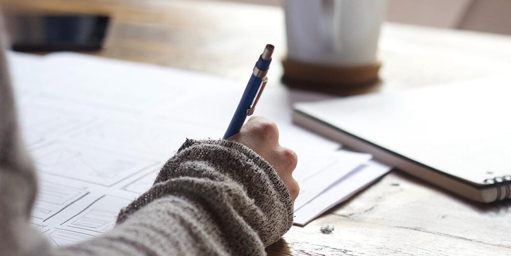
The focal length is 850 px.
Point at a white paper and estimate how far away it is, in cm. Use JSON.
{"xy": [136, 134], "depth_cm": 82.9}
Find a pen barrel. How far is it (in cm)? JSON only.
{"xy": [243, 106], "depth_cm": 65.1}
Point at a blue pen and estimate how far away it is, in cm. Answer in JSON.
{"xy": [251, 92], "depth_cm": 65.2}
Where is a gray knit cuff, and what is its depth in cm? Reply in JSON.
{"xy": [241, 179], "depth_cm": 59.2}
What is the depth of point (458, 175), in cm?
70.1
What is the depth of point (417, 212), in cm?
67.5
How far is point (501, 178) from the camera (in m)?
0.69
